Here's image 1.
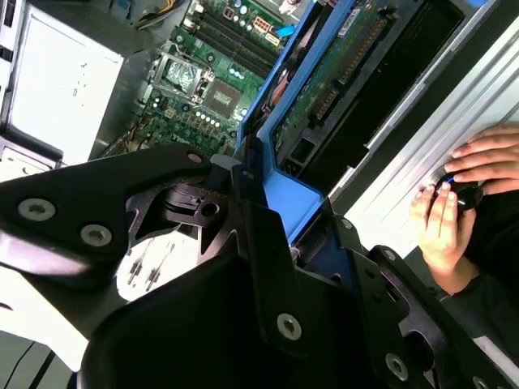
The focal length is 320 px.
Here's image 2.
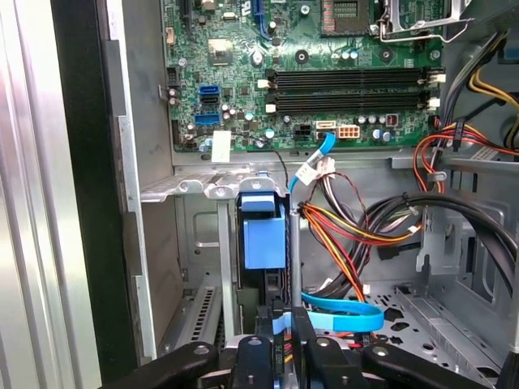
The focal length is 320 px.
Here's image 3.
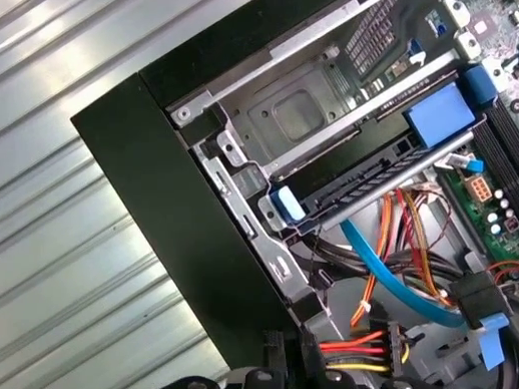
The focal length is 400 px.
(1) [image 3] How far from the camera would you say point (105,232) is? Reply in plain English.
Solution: From where the picture was taken, point (105,232) is about 0.349m away.
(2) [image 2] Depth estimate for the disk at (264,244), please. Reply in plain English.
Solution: The picture puts the disk at (264,244) at a depth of 0.166m.
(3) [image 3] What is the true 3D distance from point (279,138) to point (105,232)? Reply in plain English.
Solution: The distance of point (279,138) from point (105,232) is about 0.171m.
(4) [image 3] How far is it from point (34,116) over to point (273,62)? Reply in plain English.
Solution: Point (34,116) and point (273,62) are 0.265m apart.
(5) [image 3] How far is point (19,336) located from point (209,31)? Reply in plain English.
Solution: Between point (19,336) and point (209,31), the distance is 0.327m.
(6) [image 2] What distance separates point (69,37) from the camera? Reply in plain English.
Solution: From the lens, point (69,37) is about 0.133m away.
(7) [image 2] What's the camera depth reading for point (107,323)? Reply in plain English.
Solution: In camera coordinates, point (107,323) has a depth of 0.155m.
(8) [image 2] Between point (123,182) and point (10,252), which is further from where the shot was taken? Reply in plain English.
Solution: Of point (10,252) and point (123,182), the more distant from the viewpoint is point (10,252).
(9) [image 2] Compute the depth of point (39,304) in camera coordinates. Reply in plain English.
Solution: Measured from the camera, point (39,304) is 0.339m away.
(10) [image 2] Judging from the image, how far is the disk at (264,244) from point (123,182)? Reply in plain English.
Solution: The direct distance between the disk at (264,244) and point (123,182) works out to 0.075m.
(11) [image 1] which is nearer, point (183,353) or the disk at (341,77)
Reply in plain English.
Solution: Checking point (183,353) against the disk at (341,77), the one with less depth is point (183,353).
